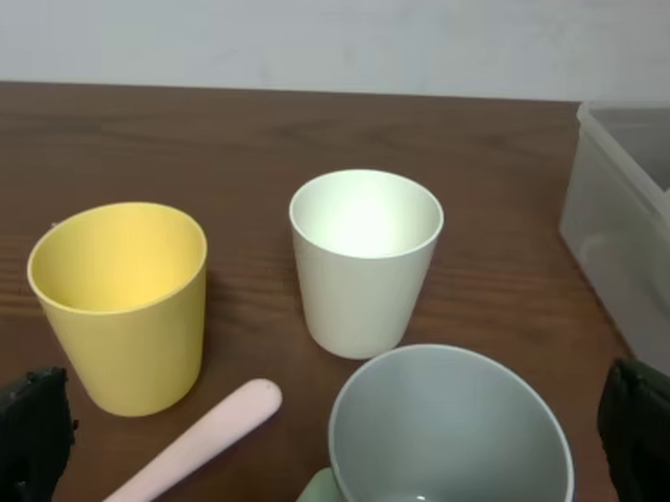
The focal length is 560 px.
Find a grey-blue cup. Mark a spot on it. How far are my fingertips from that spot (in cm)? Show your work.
Where the fingertips would meet: at (319, 392), depth ≈ 9.5 cm
Grey-blue cup: at (444, 427), depth ≈ 21.8 cm
Forward = object depth − fingertip depth = 21.8 − 9.5 = 12.3 cm
Right of the fingertips ≈ 4.8 cm
Down from the fingertips ≈ 5.8 cm
Straight-line distance = √(forward² + right² + down²) = √(12.3² + 4.8² + 5.8²) = 14.4 cm
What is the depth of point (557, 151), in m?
0.511
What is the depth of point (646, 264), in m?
0.289
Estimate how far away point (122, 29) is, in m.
0.566
